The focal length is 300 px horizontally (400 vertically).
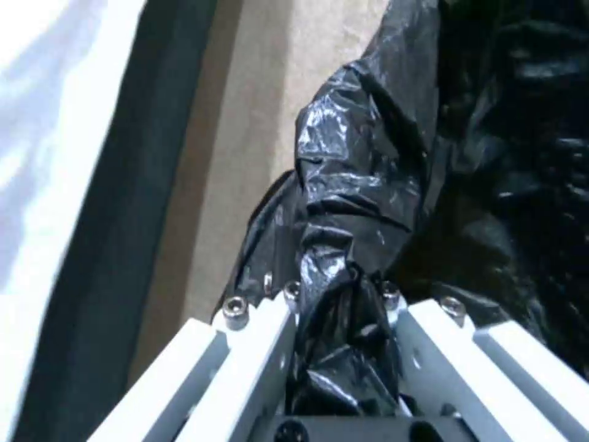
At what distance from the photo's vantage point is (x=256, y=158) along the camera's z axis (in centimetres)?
58.8

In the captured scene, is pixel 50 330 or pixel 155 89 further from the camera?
pixel 155 89

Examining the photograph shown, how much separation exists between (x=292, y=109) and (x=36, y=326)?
1.606 ft

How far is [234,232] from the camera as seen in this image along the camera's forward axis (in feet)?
1.790

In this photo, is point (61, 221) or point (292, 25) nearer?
point (61, 221)

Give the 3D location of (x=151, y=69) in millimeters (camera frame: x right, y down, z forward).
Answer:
(-158, -125, 331)

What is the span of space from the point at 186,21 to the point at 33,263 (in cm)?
29.5

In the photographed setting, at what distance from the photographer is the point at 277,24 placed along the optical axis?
707 millimetres

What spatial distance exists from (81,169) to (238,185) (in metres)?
0.372

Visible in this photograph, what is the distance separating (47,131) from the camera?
19.1 centimetres

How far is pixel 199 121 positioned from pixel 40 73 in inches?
20.36

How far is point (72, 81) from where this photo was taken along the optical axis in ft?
0.676

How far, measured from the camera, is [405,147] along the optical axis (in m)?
0.135

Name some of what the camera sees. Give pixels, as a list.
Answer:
- black bag (343, 318)

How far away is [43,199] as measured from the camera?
0.191m

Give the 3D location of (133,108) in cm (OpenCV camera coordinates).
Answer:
(-16.5, -8.5, 30.6)

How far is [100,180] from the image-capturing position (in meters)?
0.264

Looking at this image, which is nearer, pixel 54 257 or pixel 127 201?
pixel 54 257
